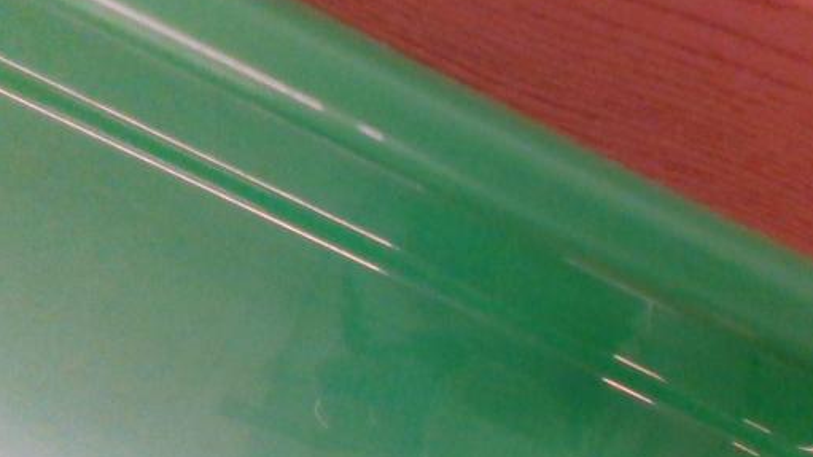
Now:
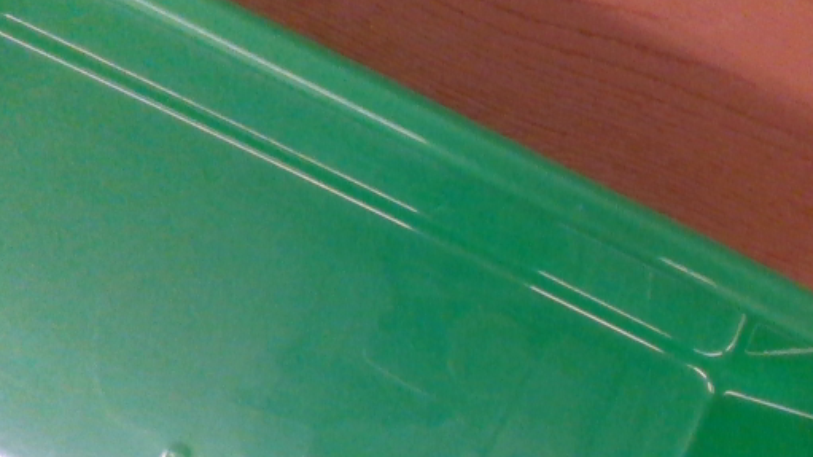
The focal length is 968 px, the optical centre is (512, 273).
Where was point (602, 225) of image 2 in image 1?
[697, 292]
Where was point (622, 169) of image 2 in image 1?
[680, 169]
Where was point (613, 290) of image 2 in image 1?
[665, 351]
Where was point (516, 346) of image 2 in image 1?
[519, 434]
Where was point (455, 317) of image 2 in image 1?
[429, 391]
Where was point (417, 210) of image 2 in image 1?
[371, 231]
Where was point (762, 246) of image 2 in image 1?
out of view
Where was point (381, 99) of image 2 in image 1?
[238, 30]
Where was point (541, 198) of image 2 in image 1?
[573, 236]
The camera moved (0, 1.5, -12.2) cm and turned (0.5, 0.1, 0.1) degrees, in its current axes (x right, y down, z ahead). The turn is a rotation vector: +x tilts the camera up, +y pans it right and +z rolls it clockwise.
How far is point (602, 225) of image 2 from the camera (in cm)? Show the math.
Match in image 1: (697, 292)
Lens distortion: small
Corrected for the turn = (697, 292) rotated by (-0.5, -0.1, -0.1) degrees = (695, 300)
Shift in x = 695 - 602 = 93 px
Pixels from centre = 695 - 512 = 183 px
Depth = (focal length * move right - pixels from centre * move ahead) / shift = (968 * 0 - 183 * (-12.2)) / 93 = (0 - (-2232.6)) / 93 = 2232.6 / 93 = 24.0 cm
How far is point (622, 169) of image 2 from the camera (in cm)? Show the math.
Match in image 1: (680, 169)
Lens distortion: small
Corrected for the turn = (680, 169) rotated by (-0.5, -0.1, -0.1) degrees = (678, 177)
Shift in x = 678 - 622 = 56 px
Pixels from centre = 678 - 512 = 166 px
Depth = (focal length * move right - pixels from centre * move ahead) / shift = (968 * 0 - 166 * (-12.2)) / 56 = (0 - (-2025.2)) / 56 = 2025.2 / 56 = 36.2 cm
